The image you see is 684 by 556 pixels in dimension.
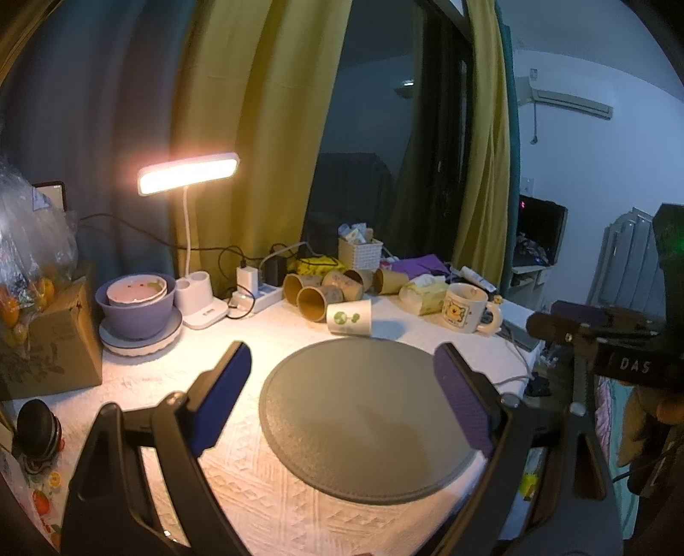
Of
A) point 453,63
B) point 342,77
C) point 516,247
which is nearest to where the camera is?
point 342,77

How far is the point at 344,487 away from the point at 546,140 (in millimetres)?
2532

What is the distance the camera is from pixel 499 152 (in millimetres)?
1054

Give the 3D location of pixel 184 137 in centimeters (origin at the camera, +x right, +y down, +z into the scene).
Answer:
(-26.6, -23.9, 34.3)

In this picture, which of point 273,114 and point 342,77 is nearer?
point 273,114

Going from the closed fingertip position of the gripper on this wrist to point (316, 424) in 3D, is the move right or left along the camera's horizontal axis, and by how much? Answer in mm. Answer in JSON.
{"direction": "left", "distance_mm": 30}

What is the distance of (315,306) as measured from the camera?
54.9 centimetres

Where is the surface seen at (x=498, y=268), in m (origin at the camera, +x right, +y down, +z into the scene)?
(0.814, -0.041, 1.178)

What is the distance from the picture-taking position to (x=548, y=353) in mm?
1530

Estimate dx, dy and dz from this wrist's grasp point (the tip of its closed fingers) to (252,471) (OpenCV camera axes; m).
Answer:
(-0.092, 0.169, 0.077)

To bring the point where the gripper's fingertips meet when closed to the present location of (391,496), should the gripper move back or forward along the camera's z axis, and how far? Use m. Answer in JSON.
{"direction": "forward", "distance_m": 0.062}

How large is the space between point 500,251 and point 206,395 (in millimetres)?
1402

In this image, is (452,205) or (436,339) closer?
(436,339)

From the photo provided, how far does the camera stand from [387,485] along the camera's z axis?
0.677 ft

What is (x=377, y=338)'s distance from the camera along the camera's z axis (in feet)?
1.590

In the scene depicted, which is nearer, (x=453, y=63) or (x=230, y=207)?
(x=230, y=207)

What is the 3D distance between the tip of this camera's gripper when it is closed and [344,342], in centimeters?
34.6

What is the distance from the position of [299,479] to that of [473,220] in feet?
4.220

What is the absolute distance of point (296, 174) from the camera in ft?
1.835

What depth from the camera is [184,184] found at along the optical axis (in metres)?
0.301

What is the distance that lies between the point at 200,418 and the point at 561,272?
2.397 m

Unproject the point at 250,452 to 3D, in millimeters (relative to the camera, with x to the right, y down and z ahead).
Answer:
(-100, 194, 231)

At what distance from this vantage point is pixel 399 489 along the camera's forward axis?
7.95 inches

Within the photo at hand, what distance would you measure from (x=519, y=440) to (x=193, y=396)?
0.350 feet

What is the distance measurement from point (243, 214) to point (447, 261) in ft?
3.576

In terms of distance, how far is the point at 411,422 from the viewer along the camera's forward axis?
29.5 cm

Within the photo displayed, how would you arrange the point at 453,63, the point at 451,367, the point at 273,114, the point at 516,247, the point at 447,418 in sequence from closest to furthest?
1. the point at 451,367
2. the point at 447,418
3. the point at 273,114
4. the point at 453,63
5. the point at 516,247
